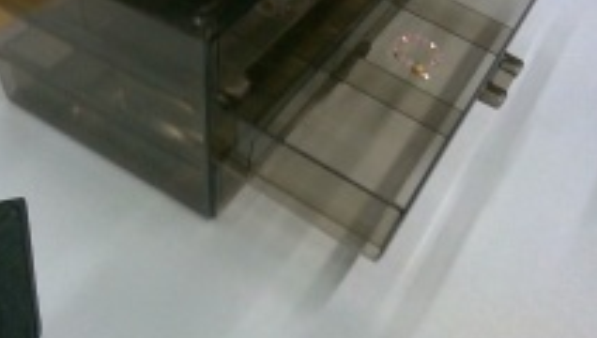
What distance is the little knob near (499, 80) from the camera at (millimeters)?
293 millimeters
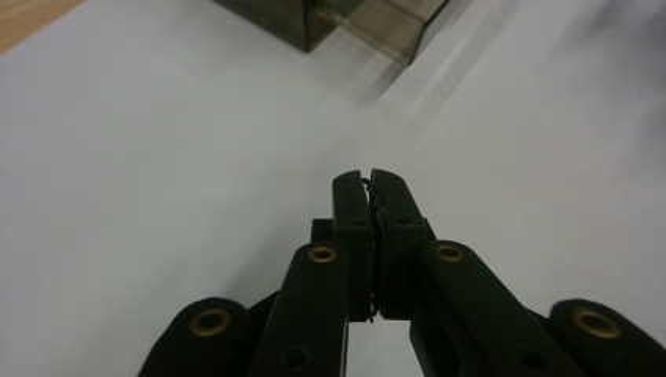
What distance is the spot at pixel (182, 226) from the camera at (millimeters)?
192 millimeters
